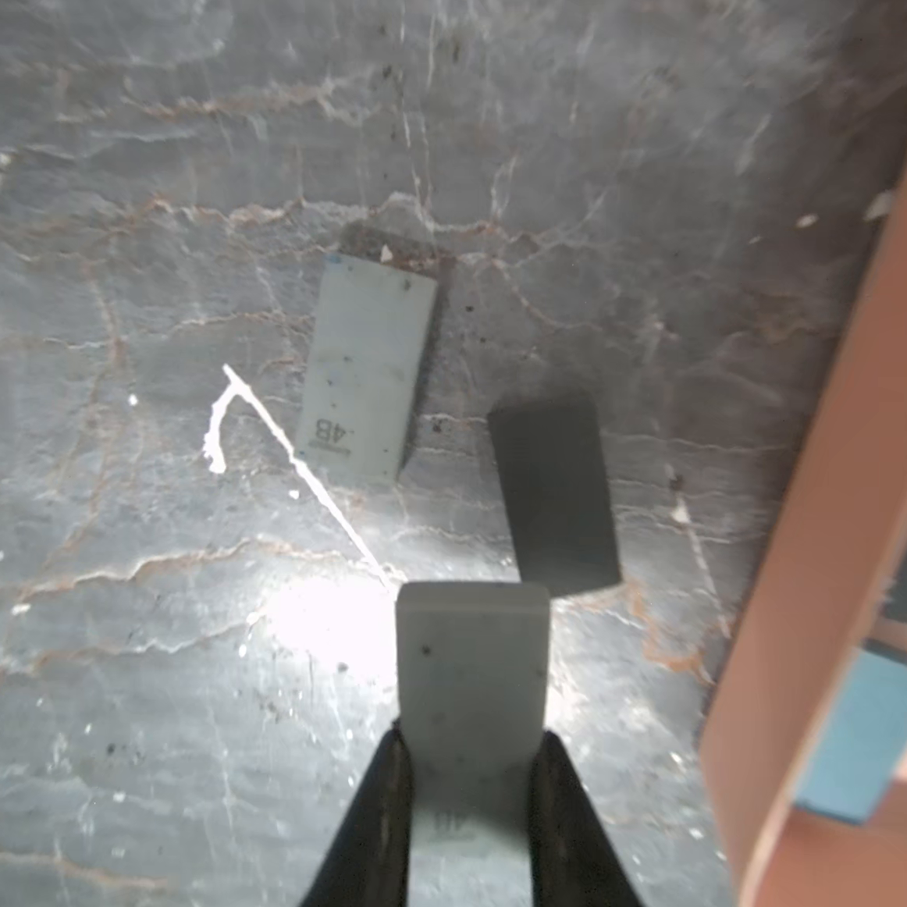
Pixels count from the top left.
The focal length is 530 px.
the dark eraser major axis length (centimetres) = 5
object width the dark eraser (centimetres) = 3
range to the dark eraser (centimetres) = 13
